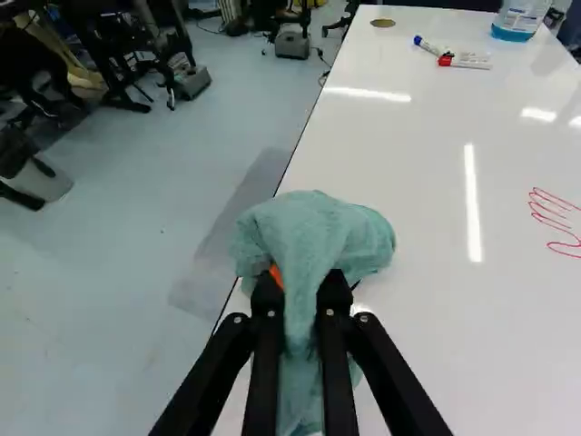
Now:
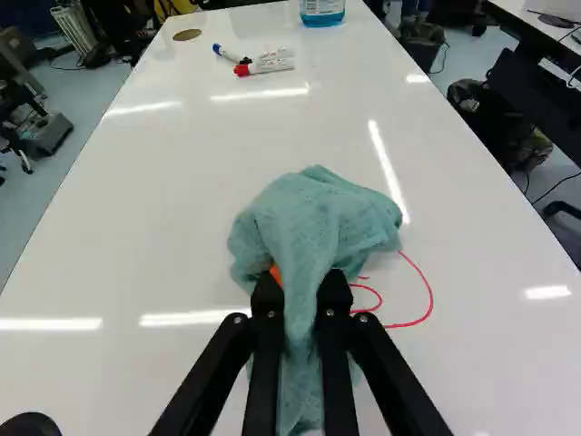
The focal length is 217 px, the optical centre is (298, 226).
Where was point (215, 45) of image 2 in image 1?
[417, 37]
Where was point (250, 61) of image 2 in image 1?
[452, 55]
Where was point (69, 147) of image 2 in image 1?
[206, 98]
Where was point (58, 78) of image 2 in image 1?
[203, 37]
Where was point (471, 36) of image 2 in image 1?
out of view
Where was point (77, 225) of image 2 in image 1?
[337, 140]
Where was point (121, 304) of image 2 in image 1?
[385, 191]
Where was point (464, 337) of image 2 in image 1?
out of view
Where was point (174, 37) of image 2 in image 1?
[372, 23]
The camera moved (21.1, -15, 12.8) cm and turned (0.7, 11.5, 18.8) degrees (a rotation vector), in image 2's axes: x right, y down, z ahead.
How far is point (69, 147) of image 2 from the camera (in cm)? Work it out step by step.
Match in image 1: (206, 98)
Lens distortion: too large to triangulate
Depth by eye ≈ 161.8 cm
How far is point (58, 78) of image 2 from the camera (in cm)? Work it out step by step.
Match in image 1: (203, 37)
Lens distortion: too large to triangulate
Depth by eye ≈ 234.7 cm
